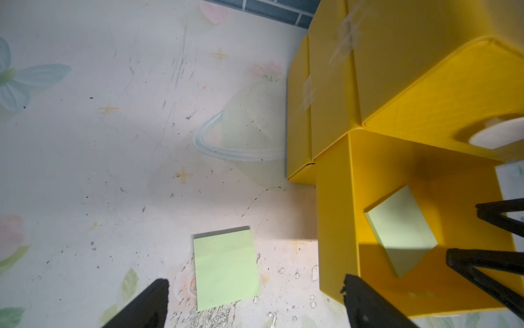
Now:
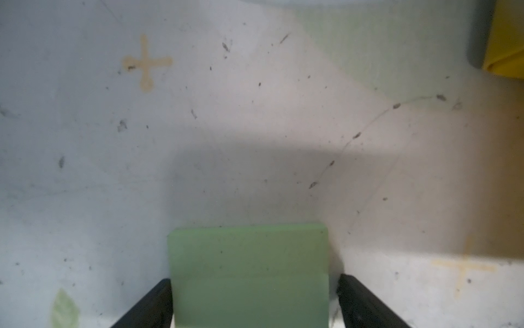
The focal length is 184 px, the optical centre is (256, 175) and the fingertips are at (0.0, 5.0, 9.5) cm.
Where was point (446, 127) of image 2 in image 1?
[282, 196]
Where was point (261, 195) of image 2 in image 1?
[224, 220]
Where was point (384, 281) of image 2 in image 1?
[271, 252]
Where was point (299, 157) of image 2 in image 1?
[237, 205]
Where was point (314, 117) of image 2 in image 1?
[241, 192]
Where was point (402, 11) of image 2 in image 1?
[265, 163]
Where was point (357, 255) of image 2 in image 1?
[260, 241]
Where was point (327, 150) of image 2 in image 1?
[246, 203]
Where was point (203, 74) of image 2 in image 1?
[204, 179]
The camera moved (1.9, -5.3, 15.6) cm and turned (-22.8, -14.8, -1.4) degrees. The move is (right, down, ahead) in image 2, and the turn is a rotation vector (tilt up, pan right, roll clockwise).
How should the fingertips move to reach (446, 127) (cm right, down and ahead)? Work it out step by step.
Match in image 1: (282, 196)
Lens distortion: small
With the camera's turn undone = (282, 196) rotated by (22.8, 14.8, 1.4) degrees = (336, 121)
Shift in x = 336 − 446 = -110 px
Pixels from centre = 336 − 256 = 80 px
Depth = (focal length × move right − pixels from centre × move ahead) / shift = (184 × 1.9 − 80 × 15.6) / (-110) = (349.6 − 1248) / (-110) = -898.4 / (-110) = 8.2 cm
Right of the camera = (x − centre x) × depth / focal length = (446 − 256) × 8.2 / 184 = 8.5 cm
Down from the camera = (y − centre y) × depth / focal length = (127 − 175) × 8.2 / 184 = -2.1 cm
Offset = (right, down, depth) − fingertips = (8.5, -2.1, 8.2) − (0.0, 5.0, 9.5) = (8.5, -7.1, -1.3) cm
If I closed now, would that point be between the fingertips? no
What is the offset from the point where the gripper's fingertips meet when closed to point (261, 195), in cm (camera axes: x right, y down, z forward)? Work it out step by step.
Match in image 1: (224, 220)
Lens distortion: small, but non-square pixels can throw off triangulation
Depth by eye ≈ 8.8 cm
Right of the camera = (x − centre x) × depth / focal length = (261 − 256) × 8.8 / 184 = 0.2 cm
Down from the camera = (y − centre y) × depth / focal length = (195 − 175) × 8.8 / 184 = 1.0 cm
Offset = (right, down, depth) − fingertips = (0.2, 1.0, 8.8) − (0.0, 5.0, 9.5) = (0.2, -4.0, -0.7) cm
If I closed now, would that point be between the fingertips? no
